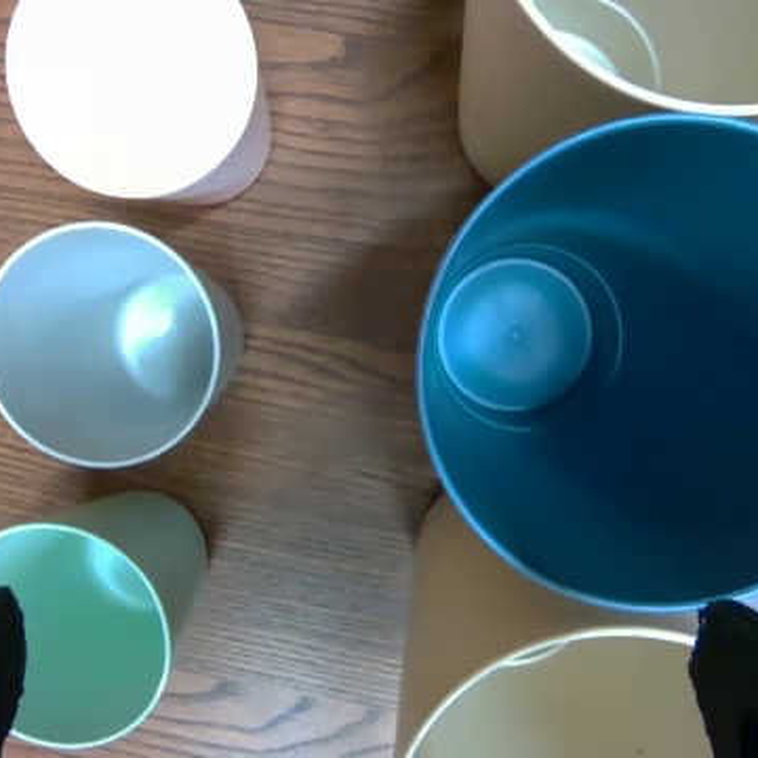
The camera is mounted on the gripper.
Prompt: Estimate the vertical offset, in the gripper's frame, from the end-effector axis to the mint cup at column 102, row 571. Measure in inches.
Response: You'd move 5.4 inches down.

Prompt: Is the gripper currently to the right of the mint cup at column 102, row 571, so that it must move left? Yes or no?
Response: Yes

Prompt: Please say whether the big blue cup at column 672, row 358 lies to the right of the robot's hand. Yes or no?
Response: Yes

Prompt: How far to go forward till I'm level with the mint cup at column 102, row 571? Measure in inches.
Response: 6.5 inches ahead.

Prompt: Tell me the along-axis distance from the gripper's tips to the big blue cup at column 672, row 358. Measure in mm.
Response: The big blue cup at column 672, row 358: 126 millimeters.

